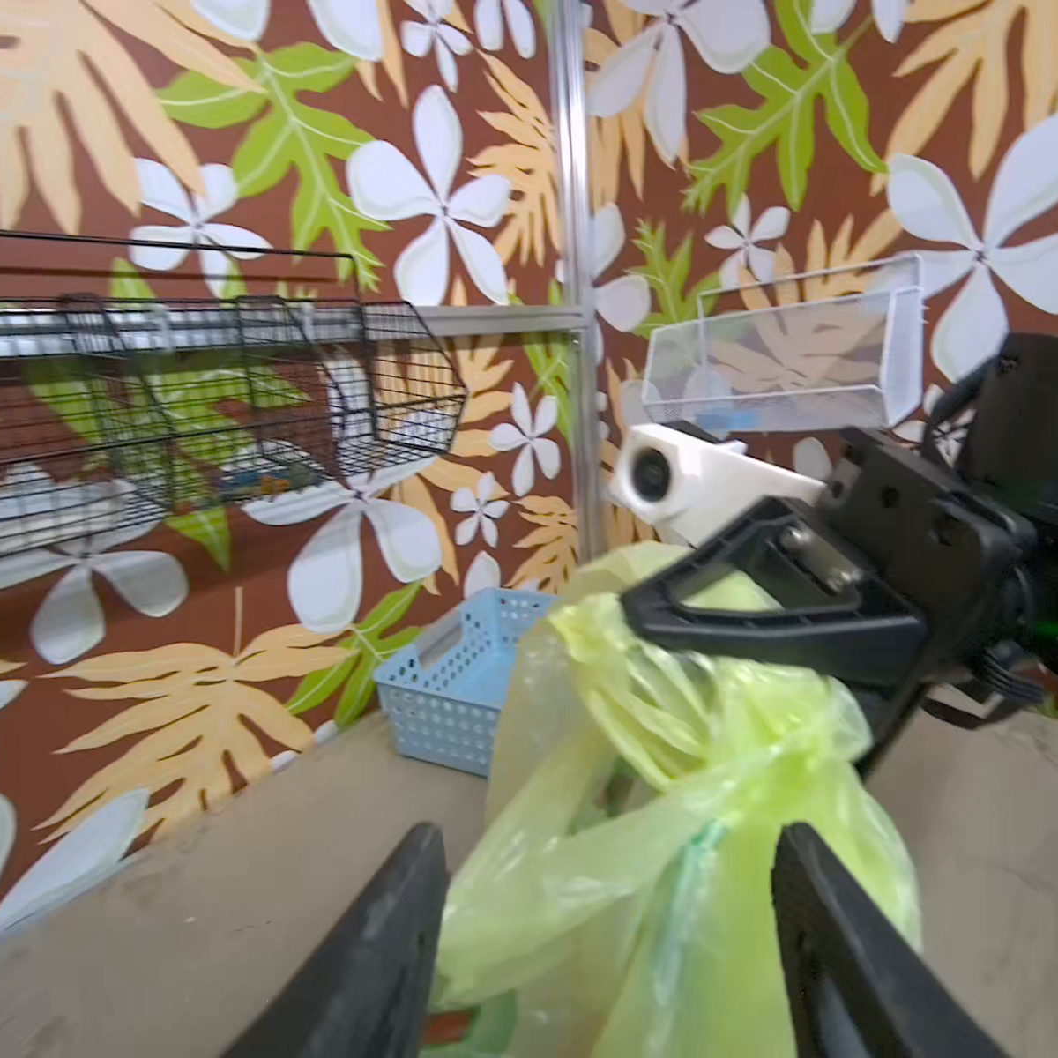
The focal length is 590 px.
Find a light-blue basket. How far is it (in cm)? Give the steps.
Location: (446, 666)
Opposite edges: (418, 758), (483, 590)
Size in pixels = √((483 − 418)² + (758 − 590)²) = 180 px
Actual size ≈ 20.5 cm
Distance = focal length × actual size / size in pixels = 590 × 20.5 / 180 = 67.2 cm
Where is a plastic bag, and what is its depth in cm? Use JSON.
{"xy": [663, 755], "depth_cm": 14.3}
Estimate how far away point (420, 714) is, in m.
0.546
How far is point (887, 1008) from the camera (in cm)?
6.1
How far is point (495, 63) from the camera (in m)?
0.708
